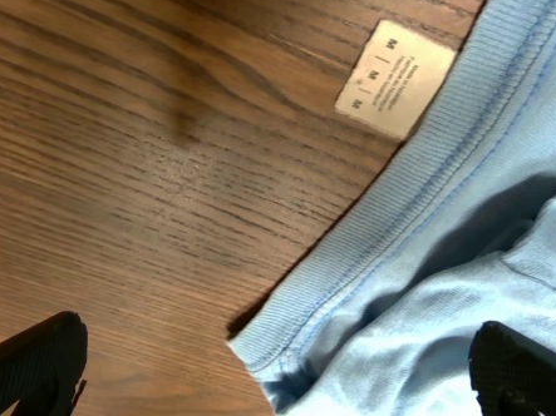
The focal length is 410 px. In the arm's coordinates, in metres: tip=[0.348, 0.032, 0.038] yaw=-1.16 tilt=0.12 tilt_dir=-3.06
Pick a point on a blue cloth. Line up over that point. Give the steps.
Blue cloth: at (512, 227)
Going straight down, the gripper lands at: (284, 217)
Offset right in the image ≈ 0.074 m
Offset up in the image ≈ 0.000 m
Image right, in the arm's axes = (cos(yaw), sin(yaw)) = (cos(-1.16), sin(-1.16)) = (0.399, -0.917)
Image up, in the arm's axes = (-sin(yaw), cos(yaw)) = (0.917, 0.399)
Move = offset right × image right + offset up × image up = 0.074 × (0.399, -0.917) + 0.000 × (0.917, 0.399) = (0.030, -0.068) m
New position = tip + move = (0.348, 0.032) + (0.030, -0.068) = (0.378, -0.036) m
Length of the move = √(0.030² + (-0.068)²) = 0.074 m
Already lined up (within 0.02 m)? 0.074 ≥ 0.02, so no
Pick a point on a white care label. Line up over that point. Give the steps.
White care label: at (403, 64)
Going straight down, the gripper lands at: (284, 217)
Offset right in the image ≈ 0.030 m
Offset up in the image ≈ 0.051 m
Image right, in the arm's axes = (cos(yaw), sin(yaw)) = (cos(-1.16), sin(-1.16)) = (0.399, -0.917)
Image up, in the arm's axes = (-sin(yaw), cos(yaw)) = (0.917, 0.399)
Move = offset right × image right + offset up × image up = 0.030 × (0.399, -0.917) + 0.051 × (0.917, 0.399) = (0.059, -0.007) m
New position = tip + move = (0.348, 0.032) + (0.059, -0.007) = (0.407, 0.025) m
Length of the move = √(0.059² + (-0.007)²) = 0.059 m
Already lined up (within 0.02 m)? 0.059 ≥ 0.02, so no
